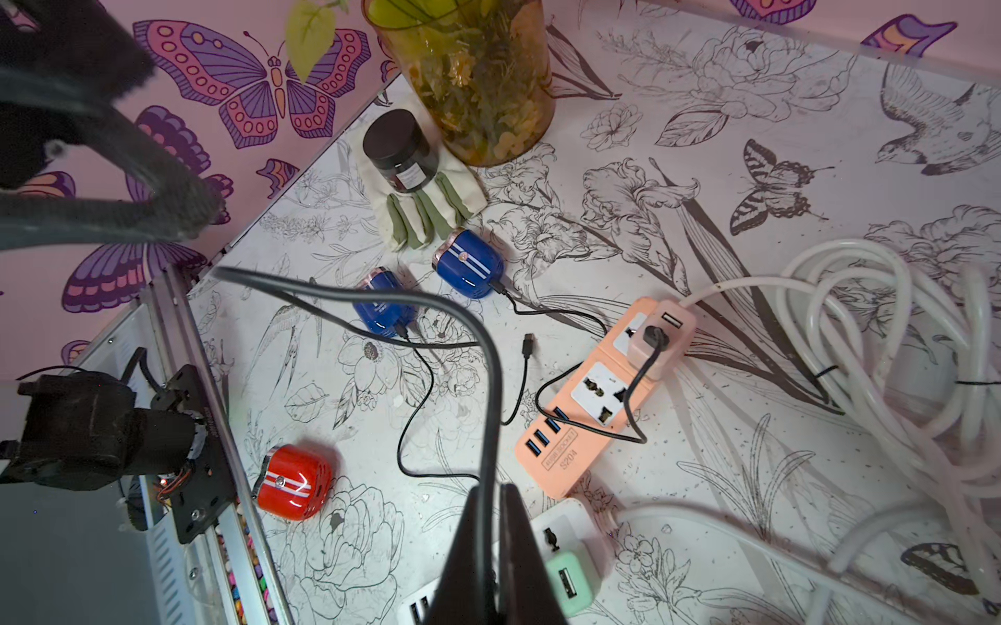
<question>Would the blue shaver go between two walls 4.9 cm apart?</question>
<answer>Nope</answer>
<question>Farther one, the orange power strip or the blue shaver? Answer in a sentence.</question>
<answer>The blue shaver is further.</answer>
